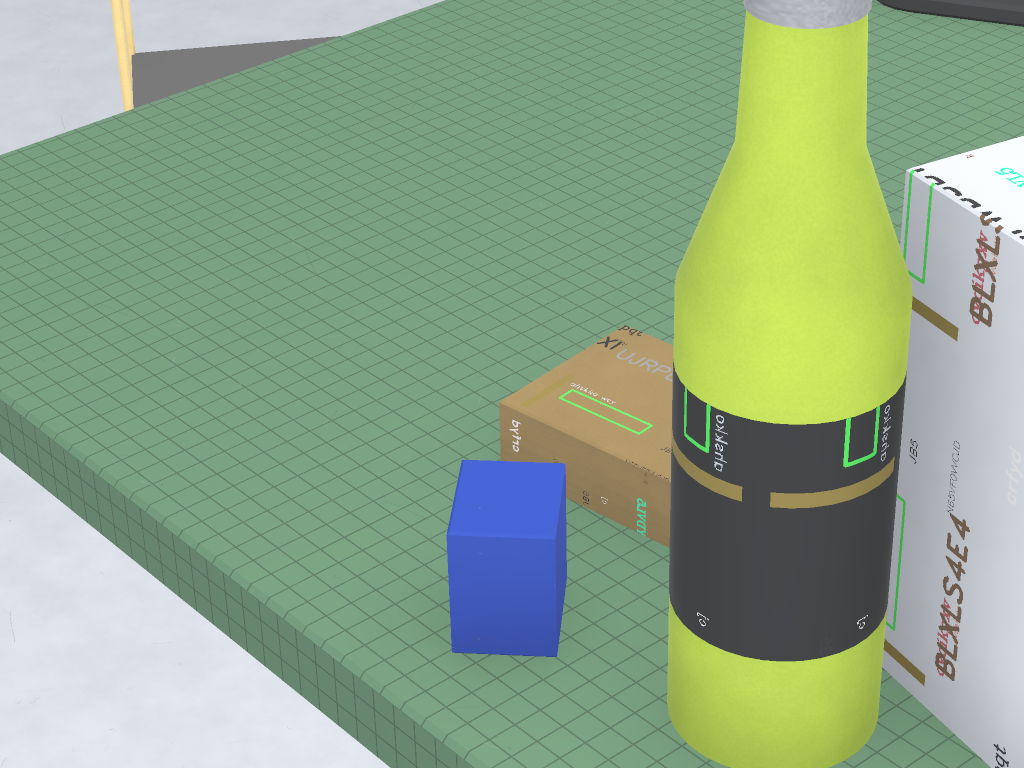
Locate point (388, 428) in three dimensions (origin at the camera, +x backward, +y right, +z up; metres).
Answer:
(-0.778, -0.042, -0.015)

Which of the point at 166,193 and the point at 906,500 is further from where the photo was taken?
the point at 166,193

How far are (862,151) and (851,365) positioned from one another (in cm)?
5.2

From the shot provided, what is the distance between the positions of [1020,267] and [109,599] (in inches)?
59.66

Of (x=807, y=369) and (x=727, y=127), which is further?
(x=727, y=127)

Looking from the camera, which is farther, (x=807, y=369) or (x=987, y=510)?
(x=987, y=510)

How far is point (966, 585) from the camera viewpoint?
61.1 cm

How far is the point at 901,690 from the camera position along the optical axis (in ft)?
2.149

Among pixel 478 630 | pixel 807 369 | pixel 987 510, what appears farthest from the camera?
pixel 478 630

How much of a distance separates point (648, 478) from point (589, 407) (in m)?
0.040

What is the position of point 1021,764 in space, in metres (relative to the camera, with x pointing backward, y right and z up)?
(-0.611, 0.137, -0.102)

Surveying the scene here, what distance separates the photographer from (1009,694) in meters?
0.607

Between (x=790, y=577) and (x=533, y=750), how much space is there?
9.7 cm

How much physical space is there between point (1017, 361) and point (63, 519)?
1612mm

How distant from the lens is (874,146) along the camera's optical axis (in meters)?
0.953

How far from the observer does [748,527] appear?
58.4cm

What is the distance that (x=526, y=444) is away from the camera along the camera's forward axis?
0.742 meters

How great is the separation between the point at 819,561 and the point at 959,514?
4.5 cm

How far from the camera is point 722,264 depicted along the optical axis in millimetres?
557

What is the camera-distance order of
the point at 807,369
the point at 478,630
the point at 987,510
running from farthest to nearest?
the point at 478,630, the point at 987,510, the point at 807,369

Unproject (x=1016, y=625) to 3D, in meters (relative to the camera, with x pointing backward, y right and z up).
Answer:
(-0.596, 0.132, -0.063)

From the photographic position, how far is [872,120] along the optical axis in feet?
3.195

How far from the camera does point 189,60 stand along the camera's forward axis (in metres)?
2.157
